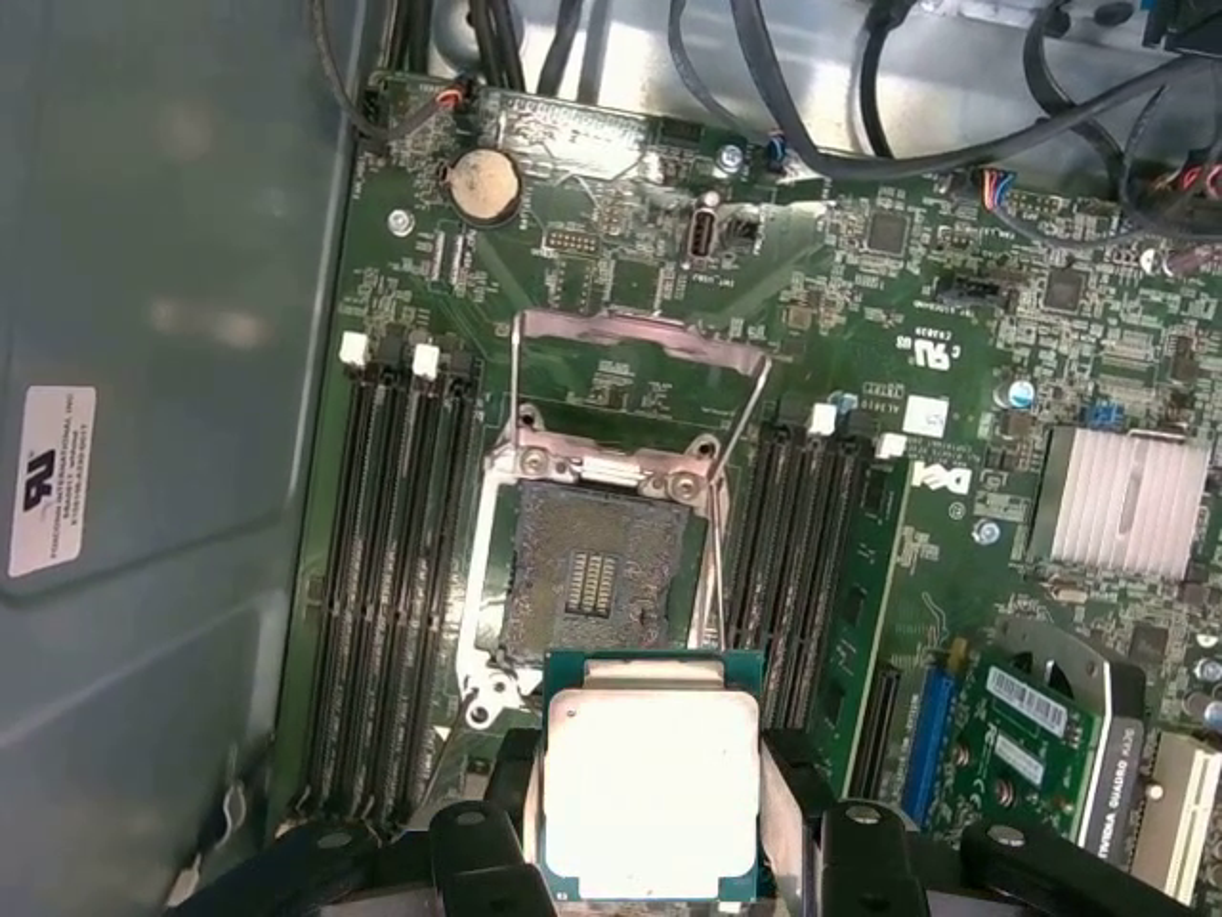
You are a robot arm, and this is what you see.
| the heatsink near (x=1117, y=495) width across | 4.8cm |
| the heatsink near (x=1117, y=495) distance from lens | 23.0cm |
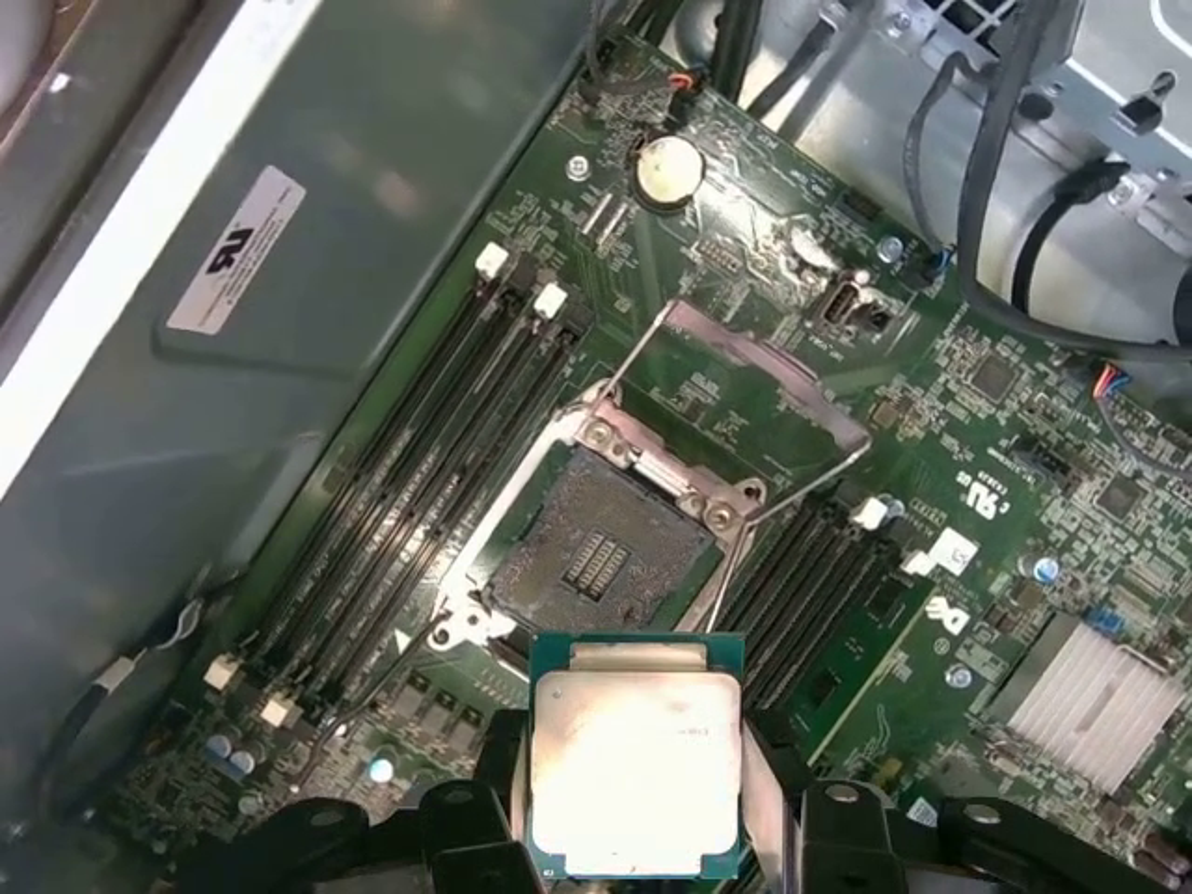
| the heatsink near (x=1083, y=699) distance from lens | 23.5cm |
